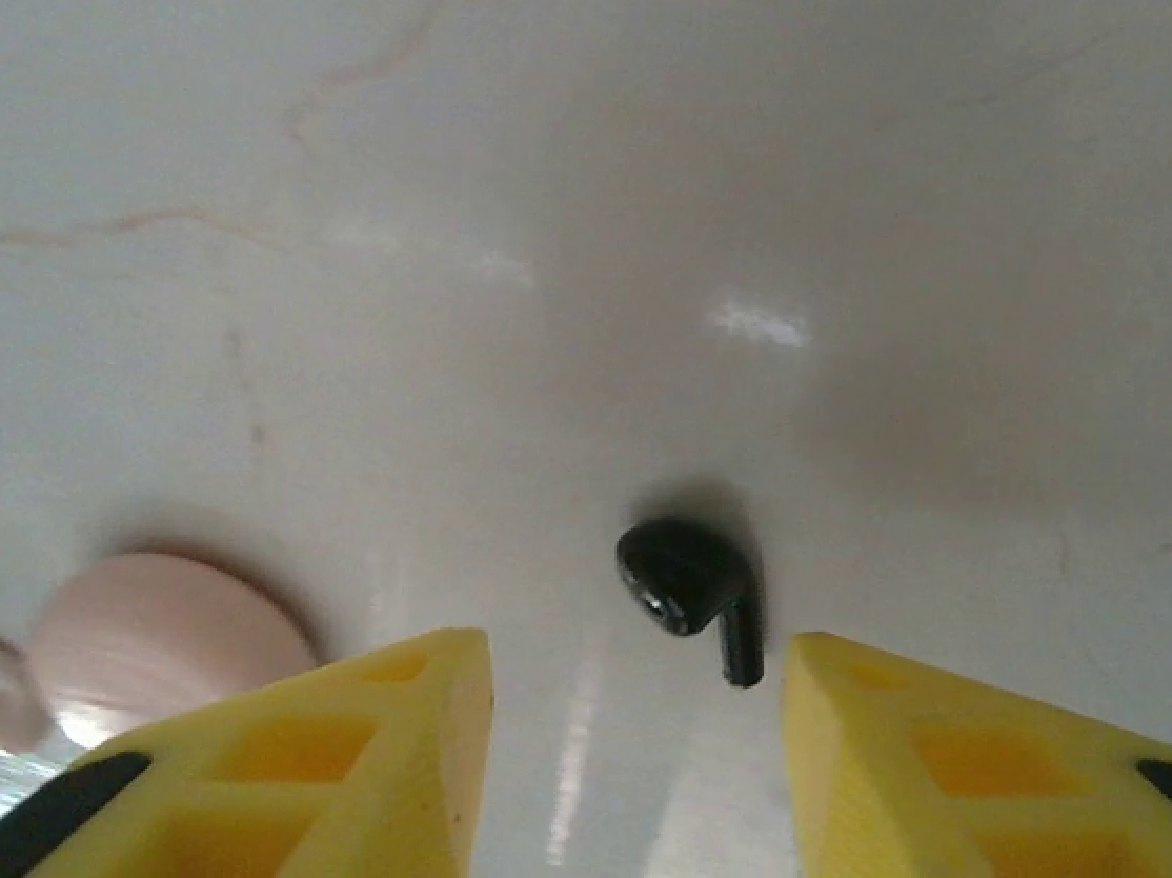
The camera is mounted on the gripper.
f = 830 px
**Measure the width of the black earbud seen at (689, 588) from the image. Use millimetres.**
16

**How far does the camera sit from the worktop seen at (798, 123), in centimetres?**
8.1

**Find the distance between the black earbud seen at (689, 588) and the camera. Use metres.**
0.109

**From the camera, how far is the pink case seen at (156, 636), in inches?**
5.1

